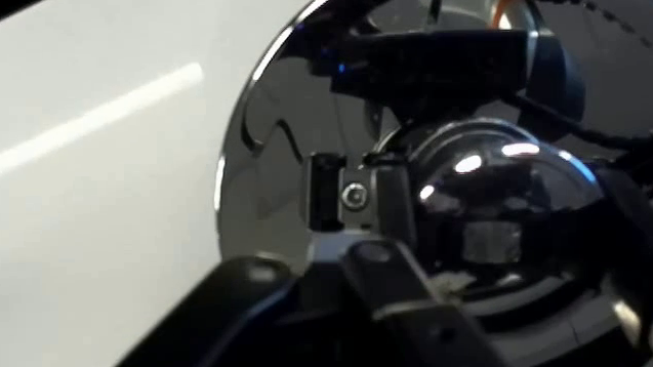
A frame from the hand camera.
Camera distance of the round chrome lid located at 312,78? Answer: Roughly 180 mm.
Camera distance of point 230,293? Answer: Roughly 114 mm.
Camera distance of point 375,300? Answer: Roughly 110 mm.
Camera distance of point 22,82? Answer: Roughly 245 mm.
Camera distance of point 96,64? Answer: Roughly 244 mm.
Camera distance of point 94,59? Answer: Roughly 244 mm.
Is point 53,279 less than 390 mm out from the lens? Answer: Yes.
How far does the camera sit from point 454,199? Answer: Roughly 164 mm.
